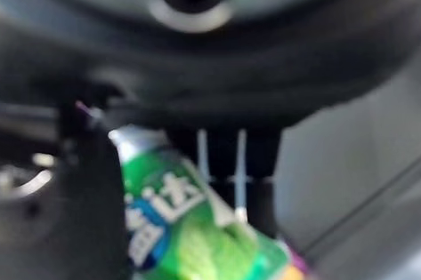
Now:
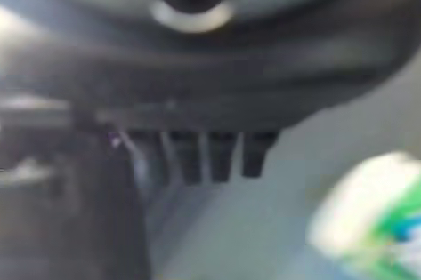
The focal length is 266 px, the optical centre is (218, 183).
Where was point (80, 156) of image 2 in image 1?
moved
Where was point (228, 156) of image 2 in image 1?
on the gripper
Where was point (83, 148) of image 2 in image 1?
moved
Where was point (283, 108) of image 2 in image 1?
on the gripper
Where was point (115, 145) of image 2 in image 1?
moved
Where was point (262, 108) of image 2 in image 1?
on the gripper
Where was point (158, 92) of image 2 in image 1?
on the gripper
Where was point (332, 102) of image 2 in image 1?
on the gripper
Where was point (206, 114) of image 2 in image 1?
on the gripper
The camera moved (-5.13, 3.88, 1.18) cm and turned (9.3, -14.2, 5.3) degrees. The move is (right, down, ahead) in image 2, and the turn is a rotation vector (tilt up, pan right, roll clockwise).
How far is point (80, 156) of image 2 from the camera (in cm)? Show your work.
Match in image 1: it moved, so can't triangulate
Depth ≈ 5.8 cm
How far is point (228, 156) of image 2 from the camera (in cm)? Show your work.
Match in image 1: it moves with the camera, so can't triangulate
Depth ≈ 10.9 cm
